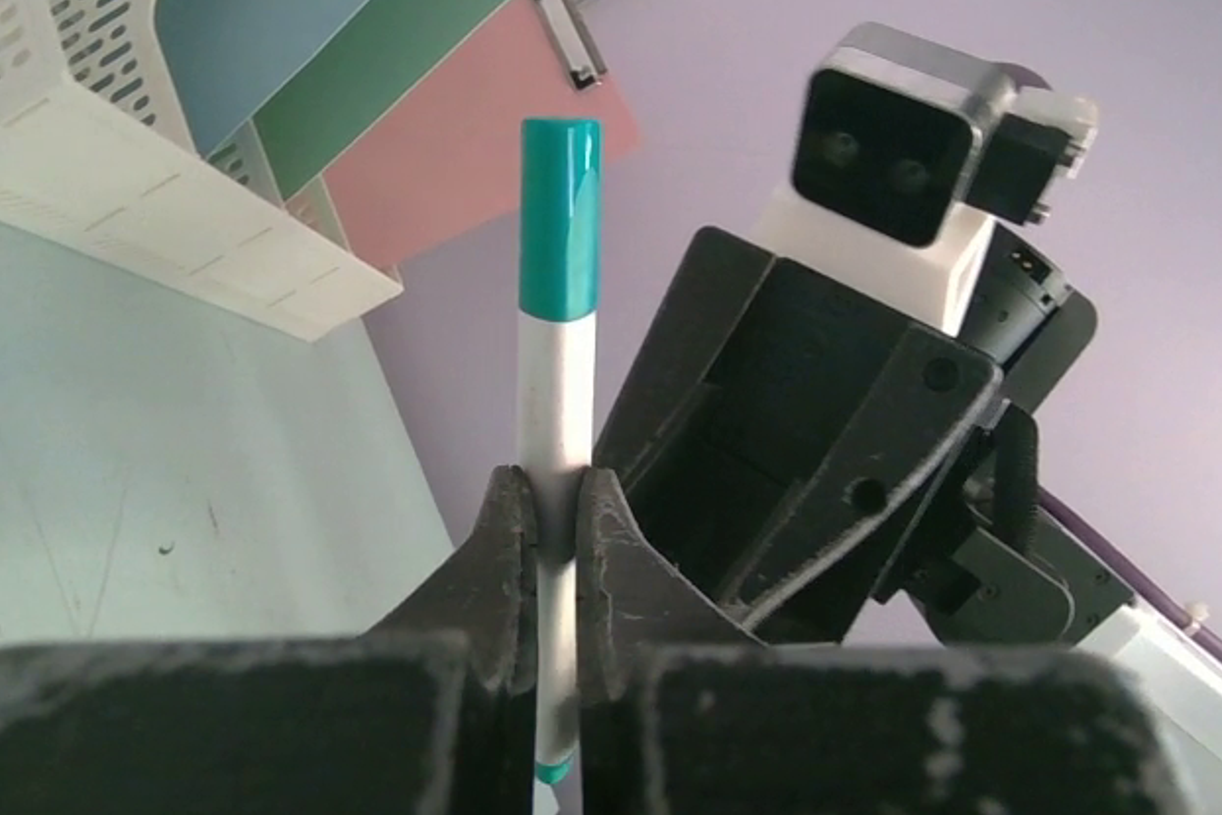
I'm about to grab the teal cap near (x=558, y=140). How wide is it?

Somewhere near 12 mm.

